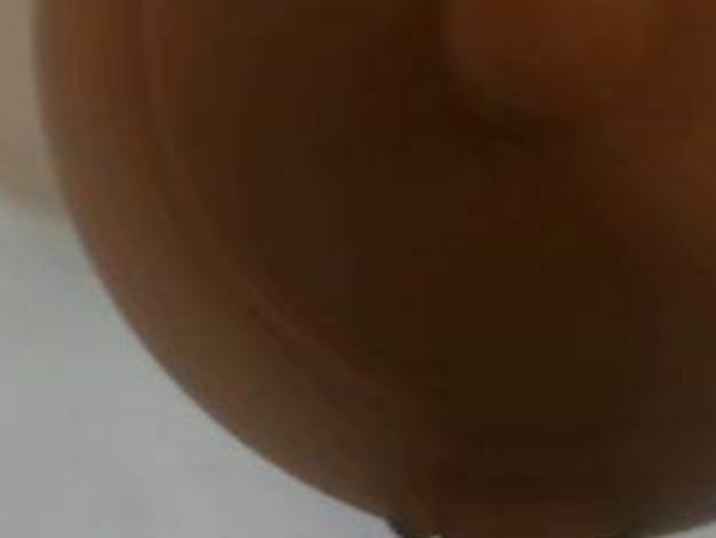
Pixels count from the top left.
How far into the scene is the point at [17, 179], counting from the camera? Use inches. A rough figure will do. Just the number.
10
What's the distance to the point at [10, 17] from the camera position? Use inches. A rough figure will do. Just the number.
10
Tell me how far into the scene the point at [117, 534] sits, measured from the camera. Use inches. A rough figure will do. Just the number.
10
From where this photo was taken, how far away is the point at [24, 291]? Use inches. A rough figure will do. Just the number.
10
